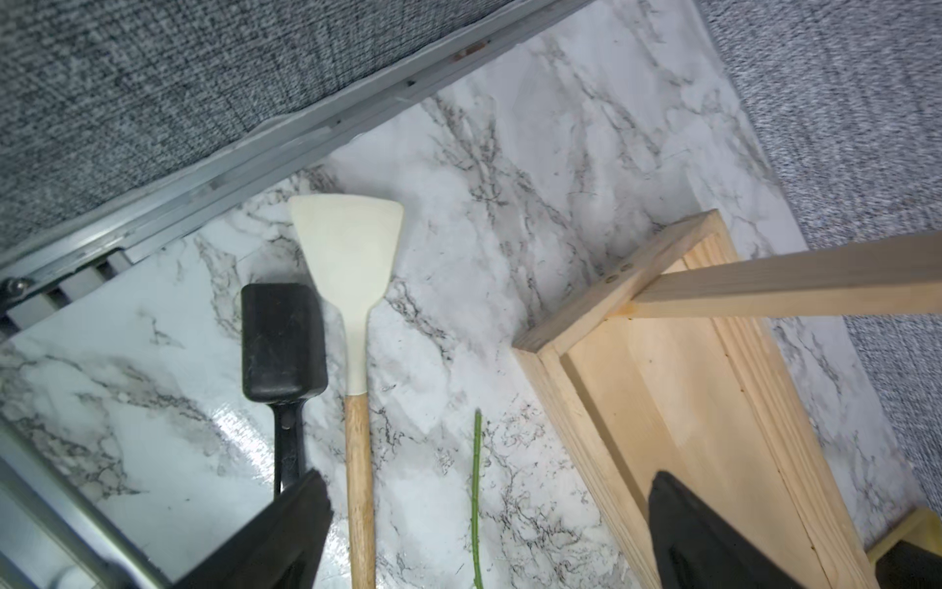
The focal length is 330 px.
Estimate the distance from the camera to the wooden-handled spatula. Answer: 22.3 centimetres
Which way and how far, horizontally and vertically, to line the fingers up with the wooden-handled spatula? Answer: 9.0 centimetres to the left, 2.8 centimetres up
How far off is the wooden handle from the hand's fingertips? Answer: 17.1 centimetres
